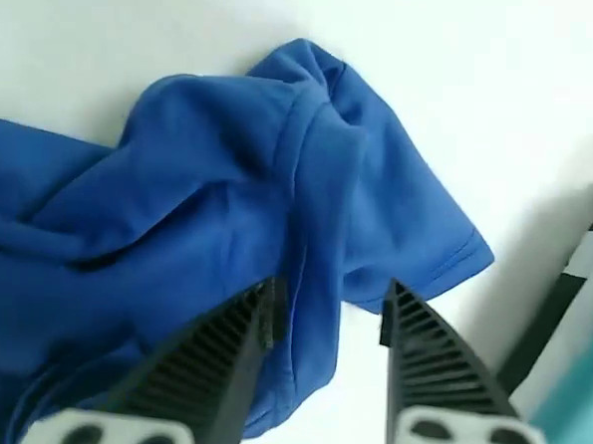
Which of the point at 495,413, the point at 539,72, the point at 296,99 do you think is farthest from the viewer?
the point at 539,72

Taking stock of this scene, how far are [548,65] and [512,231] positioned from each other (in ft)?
0.234

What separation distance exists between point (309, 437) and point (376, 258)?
0.336ft

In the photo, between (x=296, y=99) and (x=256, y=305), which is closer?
(x=256, y=305)

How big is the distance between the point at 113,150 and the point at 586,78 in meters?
0.196

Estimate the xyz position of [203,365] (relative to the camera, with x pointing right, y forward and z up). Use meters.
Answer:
(-0.019, 0.095, -0.030)

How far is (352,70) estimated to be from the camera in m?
0.177

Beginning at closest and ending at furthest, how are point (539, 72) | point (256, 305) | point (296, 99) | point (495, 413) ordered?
point (495, 413) → point (256, 305) → point (296, 99) → point (539, 72)

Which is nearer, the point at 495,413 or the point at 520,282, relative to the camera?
the point at 495,413

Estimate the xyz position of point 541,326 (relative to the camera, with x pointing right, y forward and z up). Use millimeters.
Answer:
(108, 196, -46)

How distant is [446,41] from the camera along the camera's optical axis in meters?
0.183

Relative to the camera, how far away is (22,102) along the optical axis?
0.184 m

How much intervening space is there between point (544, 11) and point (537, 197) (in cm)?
7.7

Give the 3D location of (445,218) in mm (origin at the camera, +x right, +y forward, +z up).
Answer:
(59, 176, 1)

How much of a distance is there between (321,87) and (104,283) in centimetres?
10.8

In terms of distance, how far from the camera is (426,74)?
0.609 ft

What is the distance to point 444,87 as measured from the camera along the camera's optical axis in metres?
0.187

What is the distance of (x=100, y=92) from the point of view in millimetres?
184

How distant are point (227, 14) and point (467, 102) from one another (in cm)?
10.4

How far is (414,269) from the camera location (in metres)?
0.178

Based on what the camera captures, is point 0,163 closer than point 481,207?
Yes

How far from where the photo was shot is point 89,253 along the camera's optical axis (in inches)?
6.52

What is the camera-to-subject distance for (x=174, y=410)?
0.083 meters
